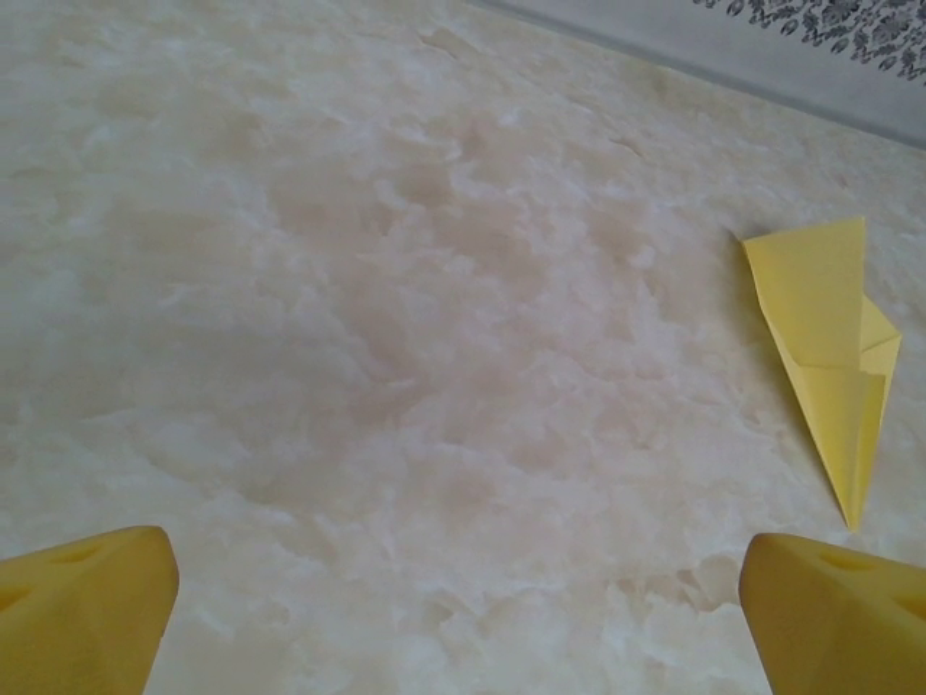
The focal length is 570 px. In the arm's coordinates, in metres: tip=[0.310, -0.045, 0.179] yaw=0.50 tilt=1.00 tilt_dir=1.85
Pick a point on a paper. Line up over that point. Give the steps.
Paper: pixel (837, 343)
Going straight down, the gripper lands at: (325, 624)
Gap right in the image ≈ 0.288 m
Gap up in the image ≈ 0.162 m
Image right, in the arm's axes = (cos(yaw), sin(yaw)) = (cos(0.50), sin(0.50)) = (0.878, 0.479)
Image up, in the arm's axes = (-sin(yaw), cos(yaw)) = (-0.479, 0.878)
Move = gap right × image right + gap up × image up = 0.288 × (0.878, 0.479) + 0.162 × (-0.479, 0.878) = (0.175, 0.280) m
Goal = tip + move = (0.310, -0.045) + (0.175, 0.280) = (0.485, 0.235) m
Length of the move = √(0.175² + 0.280²) = 0.330 m
Lined up already (within 0.02 m)? 0.330 ≥ 0.02, so no
